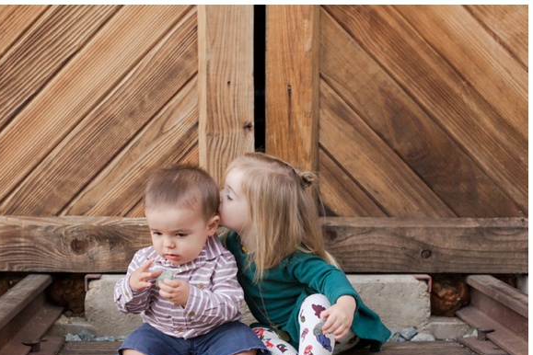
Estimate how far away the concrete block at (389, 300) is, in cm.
319.5
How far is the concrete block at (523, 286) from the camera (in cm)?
332.4
